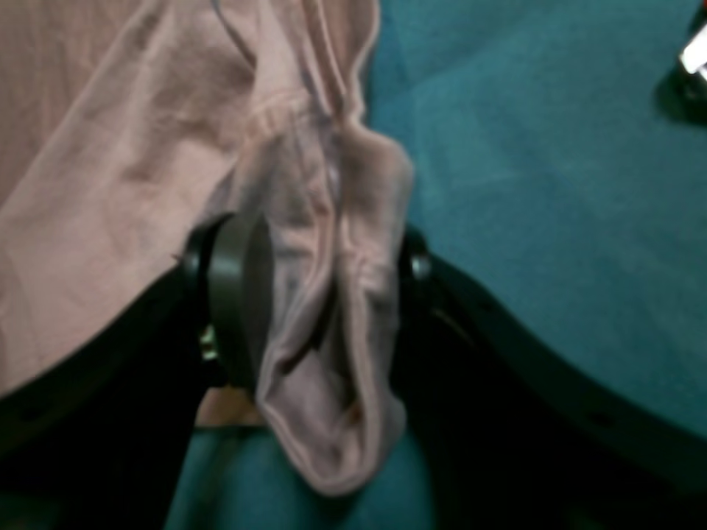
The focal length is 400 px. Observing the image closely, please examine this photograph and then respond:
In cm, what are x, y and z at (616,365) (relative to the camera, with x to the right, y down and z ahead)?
(5.7, 2.2, 9.4)

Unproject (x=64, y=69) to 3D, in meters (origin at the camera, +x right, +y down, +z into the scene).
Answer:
(-0.139, -0.094, 0.181)

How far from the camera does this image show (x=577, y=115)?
0.10 m

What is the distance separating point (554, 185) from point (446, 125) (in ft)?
0.10

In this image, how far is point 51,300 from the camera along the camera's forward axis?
143mm

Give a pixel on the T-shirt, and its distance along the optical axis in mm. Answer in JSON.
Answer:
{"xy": [68, 148], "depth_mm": 142}

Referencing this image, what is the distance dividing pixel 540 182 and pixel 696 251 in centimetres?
3.3

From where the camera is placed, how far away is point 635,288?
0.09m

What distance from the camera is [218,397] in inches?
5.00

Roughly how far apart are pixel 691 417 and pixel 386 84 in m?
0.10

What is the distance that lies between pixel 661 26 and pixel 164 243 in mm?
141

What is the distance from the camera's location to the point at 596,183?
0.315 feet

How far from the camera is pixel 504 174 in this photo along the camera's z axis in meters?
0.10

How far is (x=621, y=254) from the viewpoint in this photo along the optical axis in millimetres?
94

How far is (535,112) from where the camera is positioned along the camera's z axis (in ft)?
0.33

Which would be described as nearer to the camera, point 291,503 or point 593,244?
point 593,244

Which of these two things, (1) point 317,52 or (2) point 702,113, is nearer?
(2) point 702,113
